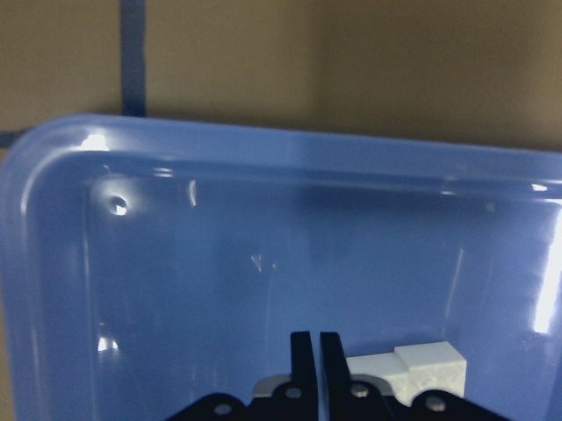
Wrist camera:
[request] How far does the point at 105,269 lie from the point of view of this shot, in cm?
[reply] 19.2 cm
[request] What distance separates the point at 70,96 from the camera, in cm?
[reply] 17.4 cm
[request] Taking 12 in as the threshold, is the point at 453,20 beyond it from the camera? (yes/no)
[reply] no
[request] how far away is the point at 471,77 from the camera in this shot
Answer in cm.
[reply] 20.0 cm
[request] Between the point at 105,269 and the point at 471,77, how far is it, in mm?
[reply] 200 mm
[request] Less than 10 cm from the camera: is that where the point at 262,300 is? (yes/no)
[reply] no
